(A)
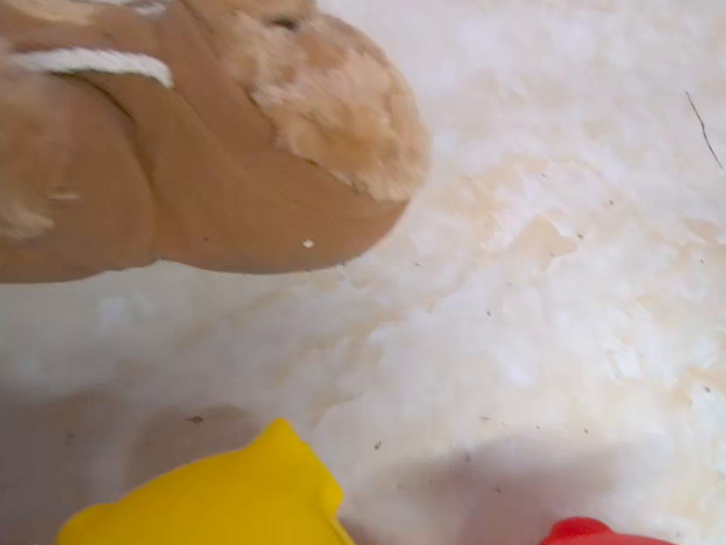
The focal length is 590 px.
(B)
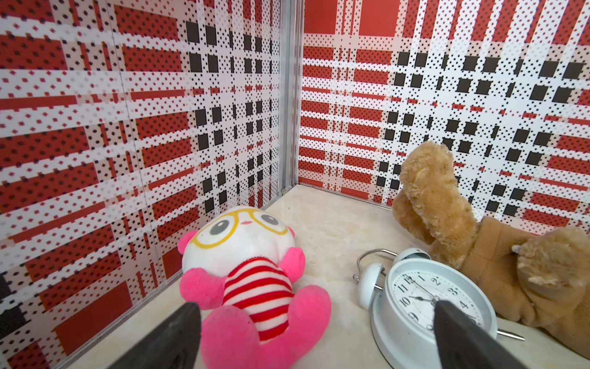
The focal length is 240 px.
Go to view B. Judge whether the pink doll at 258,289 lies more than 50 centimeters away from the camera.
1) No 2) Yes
1

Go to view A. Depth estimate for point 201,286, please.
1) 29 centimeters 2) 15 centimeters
1

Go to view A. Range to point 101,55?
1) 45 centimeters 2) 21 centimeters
2

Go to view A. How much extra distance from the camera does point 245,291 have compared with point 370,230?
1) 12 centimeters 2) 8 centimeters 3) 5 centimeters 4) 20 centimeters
3

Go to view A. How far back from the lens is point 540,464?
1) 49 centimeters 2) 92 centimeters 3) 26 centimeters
3

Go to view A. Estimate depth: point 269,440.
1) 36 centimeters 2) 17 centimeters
2

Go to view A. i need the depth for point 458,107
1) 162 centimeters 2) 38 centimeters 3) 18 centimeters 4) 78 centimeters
2

